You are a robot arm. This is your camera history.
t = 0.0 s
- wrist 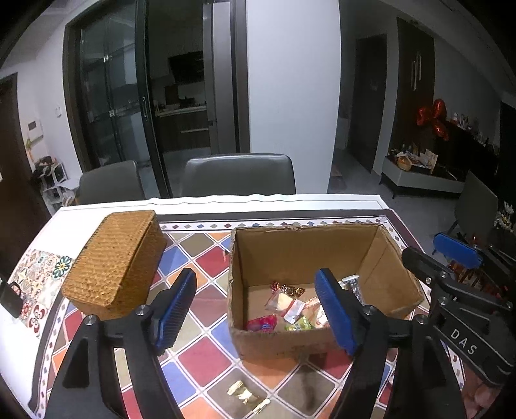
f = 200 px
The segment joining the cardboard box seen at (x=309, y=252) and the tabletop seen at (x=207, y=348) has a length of 230 mm.
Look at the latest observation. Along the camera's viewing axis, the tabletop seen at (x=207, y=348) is 265 mm out.
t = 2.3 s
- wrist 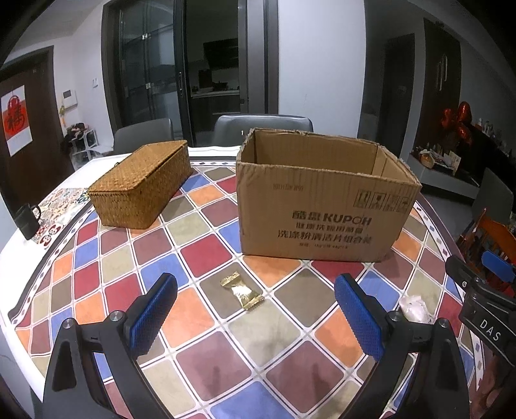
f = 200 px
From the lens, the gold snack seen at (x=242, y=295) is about 237 mm away.
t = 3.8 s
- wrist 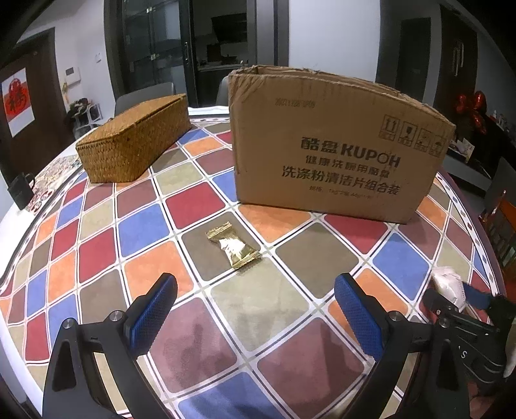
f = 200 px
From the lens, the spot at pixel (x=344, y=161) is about 170 mm away.
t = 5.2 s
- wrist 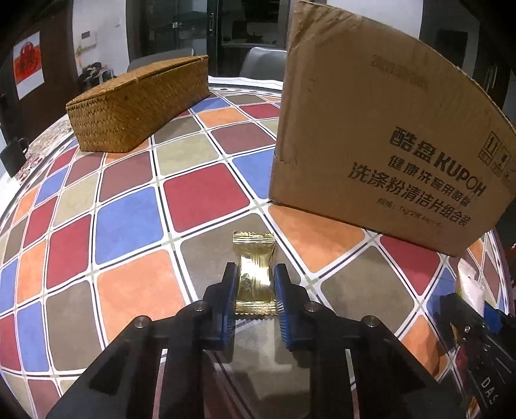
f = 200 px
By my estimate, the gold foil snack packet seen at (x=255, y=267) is 123 mm from the camera.
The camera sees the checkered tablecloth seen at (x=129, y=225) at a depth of 145 mm.
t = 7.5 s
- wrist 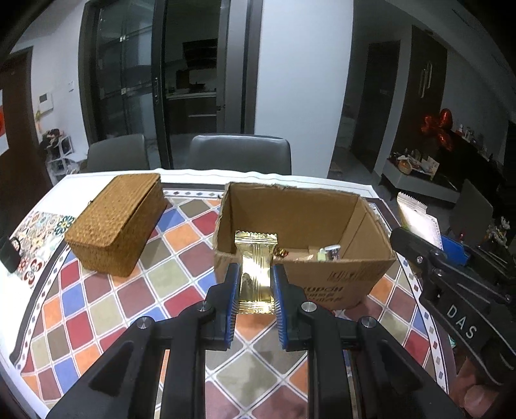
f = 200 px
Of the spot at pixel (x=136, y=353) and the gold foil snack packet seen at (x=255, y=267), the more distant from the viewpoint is the gold foil snack packet seen at (x=255, y=267).
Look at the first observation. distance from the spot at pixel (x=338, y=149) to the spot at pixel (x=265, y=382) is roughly 3649 mm
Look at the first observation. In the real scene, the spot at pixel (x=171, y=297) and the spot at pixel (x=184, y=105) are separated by 3634 mm, point to point.
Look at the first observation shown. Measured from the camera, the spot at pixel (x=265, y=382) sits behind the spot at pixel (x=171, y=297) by 131 mm.
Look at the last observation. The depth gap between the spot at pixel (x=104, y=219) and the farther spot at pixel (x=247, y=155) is 354 mm.
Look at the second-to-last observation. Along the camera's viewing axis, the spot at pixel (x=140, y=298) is 109 mm out.
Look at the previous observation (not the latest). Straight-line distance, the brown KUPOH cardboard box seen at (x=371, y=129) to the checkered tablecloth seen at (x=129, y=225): 190 mm.
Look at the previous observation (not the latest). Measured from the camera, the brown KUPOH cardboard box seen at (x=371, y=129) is 89 mm away.
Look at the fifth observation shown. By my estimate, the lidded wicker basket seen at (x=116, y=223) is 306 mm from the camera.
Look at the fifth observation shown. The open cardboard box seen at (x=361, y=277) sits 222 mm from the camera.
